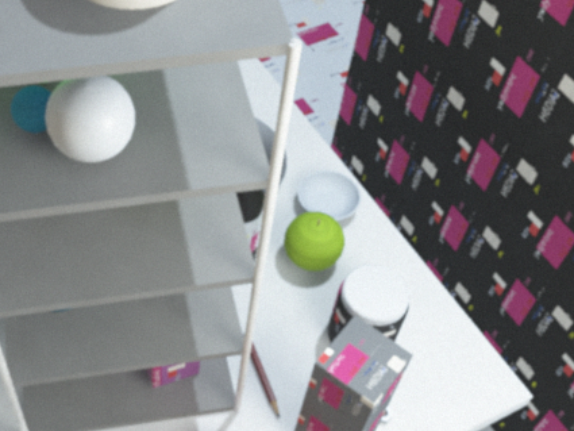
Of the two, the ball located at 30,108 and the jar located at 370,300, which is closest to the camera?
The ball
distance from camera to the bowl located at 330,193, in centimetres?
129 centimeters
In this picture, how far from the camera is pixel 168,400, in centimetres?
105 centimeters
Given pixel 85,424 and pixel 112,218, return the one farther from the camera.
Pixel 85,424
